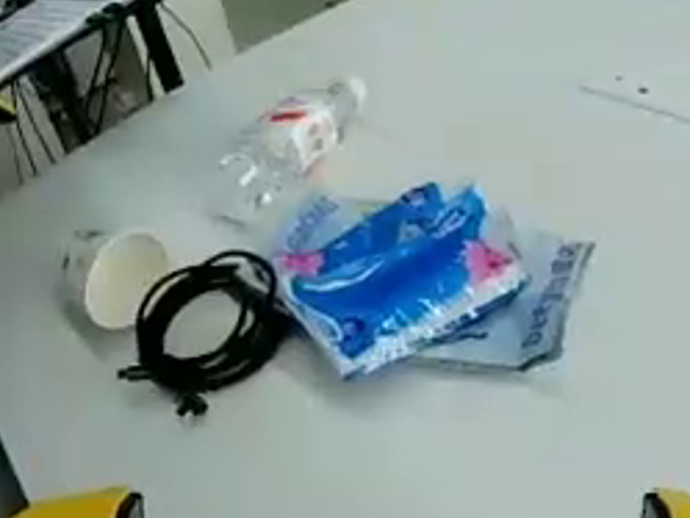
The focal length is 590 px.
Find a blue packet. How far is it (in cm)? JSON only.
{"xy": [378, 283], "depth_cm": 33.6}
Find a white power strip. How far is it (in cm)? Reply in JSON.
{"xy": [677, 103], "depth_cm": 48.6}
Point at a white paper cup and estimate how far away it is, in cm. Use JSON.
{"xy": [112, 270], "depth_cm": 36.6}
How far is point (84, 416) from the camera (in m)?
0.335
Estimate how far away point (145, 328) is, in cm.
36.8
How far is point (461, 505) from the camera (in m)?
0.257
